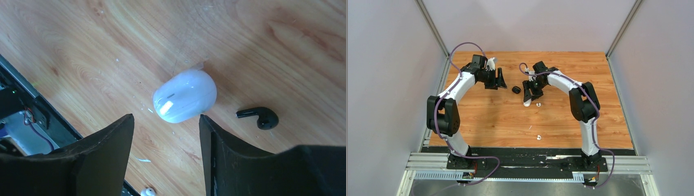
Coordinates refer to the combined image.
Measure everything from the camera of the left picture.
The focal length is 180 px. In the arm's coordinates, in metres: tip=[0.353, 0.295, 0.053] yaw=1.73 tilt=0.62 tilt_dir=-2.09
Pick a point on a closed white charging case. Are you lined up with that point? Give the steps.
Closed white charging case: pixel (184, 95)
Where the gripper would land if it went straight down: (169, 113)
Gap right in the picture ~ 0.013 m
Gap up in the picture ~ 0.019 m
Picture right, in the arm's axes = (cos(yaw), sin(yaw)) = (cos(1.73), sin(1.73)) = (-0.159, 0.987)
Picture up, in the arm's axes = (-sin(yaw), cos(yaw)) = (-0.987, -0.159)
Move = gap right * picture right + gap up * picture up = 0.013 * (-0.159, 0.987) + 0.019 * (-0.987, -0.159) = (-0.021, 0.010) m
Goal = tip + move = (0.353, 0.295) + (-0.021, 0.010) = (0.332, 0.305) m
Length of the move = sqrt((-0.021)**2 + 0.010**2) = 0.023 m
Lined up (within 0.02 m)? 0.023 >= 0.02, so no
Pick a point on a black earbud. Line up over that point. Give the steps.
Black earbud: pixel (261, 116)
Where the gripper would land if it went straight down: (169, 113)
Gap right in the picture ~ 0.072 m
Gap up in the picture ~ 0.007 m
Picture right, in the arm's axes = (cos(yaw), sin(yaw)) = (cos(1.73), sin(1.73)) = (-0.159, 0.987)
Picture up, in the arm's axes = (-sin(yaw), cos(yaw)) = (-0.987, -0.159)
Move = gap right * picture right + gap up * picture up = 0.072 * (-0.159, 0.987) + 0.007 * (-0.987, -0.159) = (-0.018, 0.070) m
Goal = tip + move = (0.353, 0.295) + (-0.018, 0.070) = (0.335, 0.365) m
Length of the move = sqrt((-0.018)**2 + 0.070**2) = 0.072 m
Lined up already (within 0.02 m)? 0.072 >= 0.02, so no
